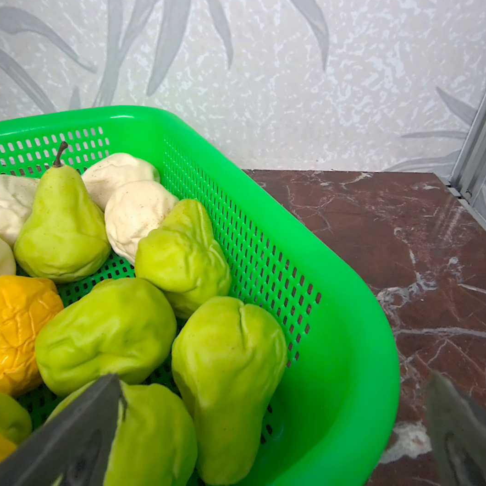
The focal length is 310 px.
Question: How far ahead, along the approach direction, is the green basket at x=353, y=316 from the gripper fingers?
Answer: 0.045m.

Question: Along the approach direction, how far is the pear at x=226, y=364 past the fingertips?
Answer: 0.039m.

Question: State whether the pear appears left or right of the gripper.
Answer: Left.

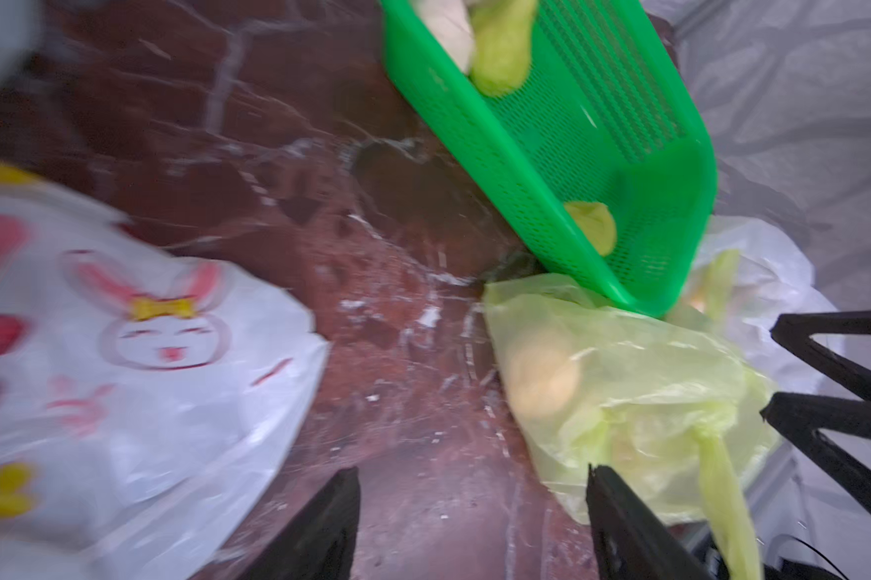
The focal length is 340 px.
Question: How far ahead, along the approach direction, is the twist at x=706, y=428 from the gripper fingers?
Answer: 0.131m.

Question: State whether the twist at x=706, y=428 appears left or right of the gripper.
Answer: Right.

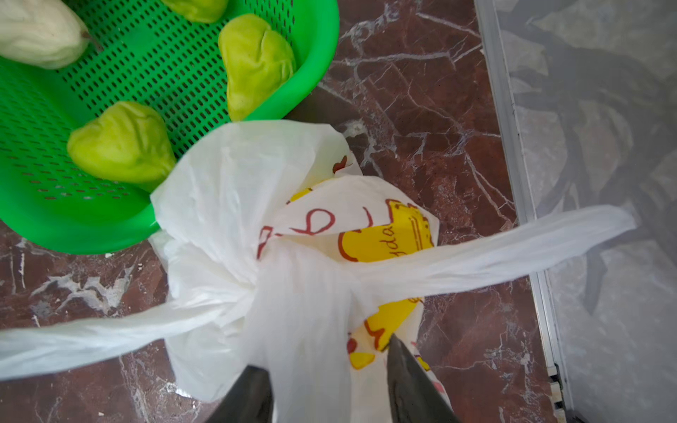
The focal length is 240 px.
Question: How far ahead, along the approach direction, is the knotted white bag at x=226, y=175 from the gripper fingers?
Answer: 0.035m.

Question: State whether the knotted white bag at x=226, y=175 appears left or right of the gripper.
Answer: Left.

